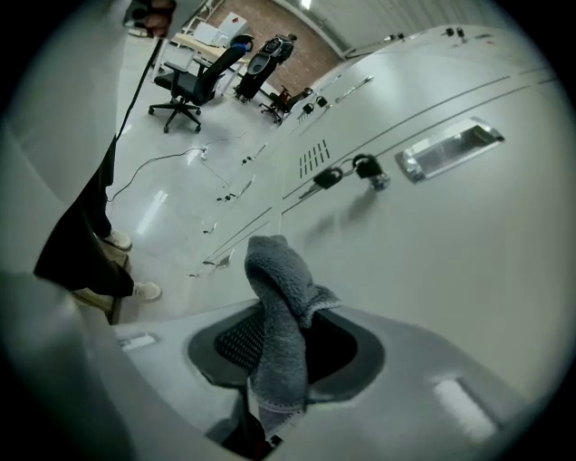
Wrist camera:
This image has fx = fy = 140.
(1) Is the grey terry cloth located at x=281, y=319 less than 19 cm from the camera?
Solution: Yes.
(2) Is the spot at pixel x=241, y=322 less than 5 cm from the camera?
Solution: No.
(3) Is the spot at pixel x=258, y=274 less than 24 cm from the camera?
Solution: Yes.
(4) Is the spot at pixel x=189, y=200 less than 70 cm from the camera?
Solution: No.
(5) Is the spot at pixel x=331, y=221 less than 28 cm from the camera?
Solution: Yes.
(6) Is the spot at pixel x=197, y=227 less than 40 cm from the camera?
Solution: No.
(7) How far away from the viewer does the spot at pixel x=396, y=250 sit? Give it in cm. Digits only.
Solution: 8.0
